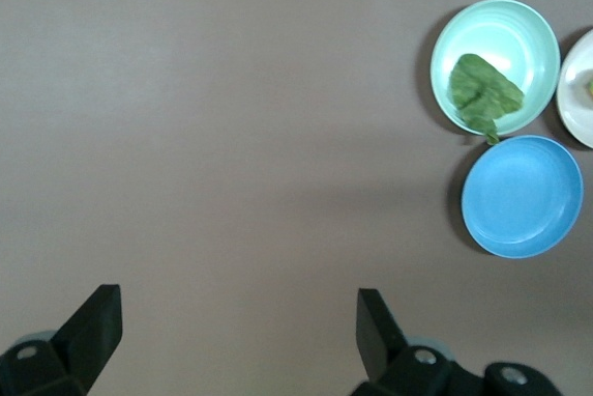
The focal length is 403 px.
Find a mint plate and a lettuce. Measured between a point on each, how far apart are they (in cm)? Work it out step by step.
Mint plate: at (510, 25), depth ≈ 60.0 cm
Lettuce: at (485, 93), depth ≈ 59.7 cm
Difference in the image plane ≈ 11.0 cm
Depth difference = 60.0 - 59.7 = 0.3 cm
Distance = √(difference in the image plane² + depth difference²) = √(11.0² + 0.3²) = 11.0 cm
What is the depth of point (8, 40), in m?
0.566
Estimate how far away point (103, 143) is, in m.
0.594
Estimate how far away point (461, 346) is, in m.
0.679
